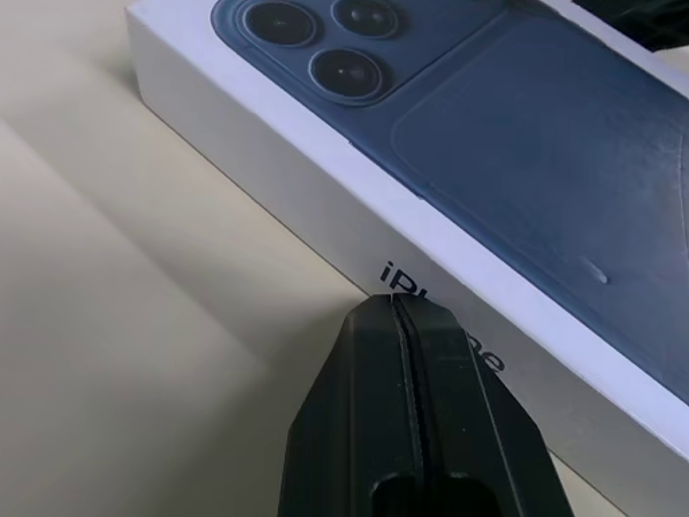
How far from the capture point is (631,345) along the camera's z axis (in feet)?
0.28

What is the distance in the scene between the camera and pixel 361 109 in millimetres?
101

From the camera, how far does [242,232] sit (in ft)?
0.36

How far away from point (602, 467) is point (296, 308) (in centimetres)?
6.3

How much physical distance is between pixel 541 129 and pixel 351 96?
0.132 ft

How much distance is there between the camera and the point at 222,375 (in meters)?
0.09

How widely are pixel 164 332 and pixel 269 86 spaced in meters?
0.05

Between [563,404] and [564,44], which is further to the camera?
[564,44]

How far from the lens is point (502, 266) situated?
88mm

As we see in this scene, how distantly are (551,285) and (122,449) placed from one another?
2.91 inches

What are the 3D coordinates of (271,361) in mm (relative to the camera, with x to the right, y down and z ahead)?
(-13, 19, 97)

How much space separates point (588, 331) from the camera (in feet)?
0.28

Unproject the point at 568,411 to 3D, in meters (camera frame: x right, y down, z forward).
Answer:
(0.038, 0.026, 0.088)

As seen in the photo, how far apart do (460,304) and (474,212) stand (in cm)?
1.6

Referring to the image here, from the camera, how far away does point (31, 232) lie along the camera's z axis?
98 millimetres

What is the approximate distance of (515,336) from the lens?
0.09 meters

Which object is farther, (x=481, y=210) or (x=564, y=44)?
(x=564, y=44)

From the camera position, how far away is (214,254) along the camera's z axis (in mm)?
106

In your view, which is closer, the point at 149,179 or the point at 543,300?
the point at 543,300

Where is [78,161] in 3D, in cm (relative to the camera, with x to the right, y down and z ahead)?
(-5.5, -2.0, 10.9)
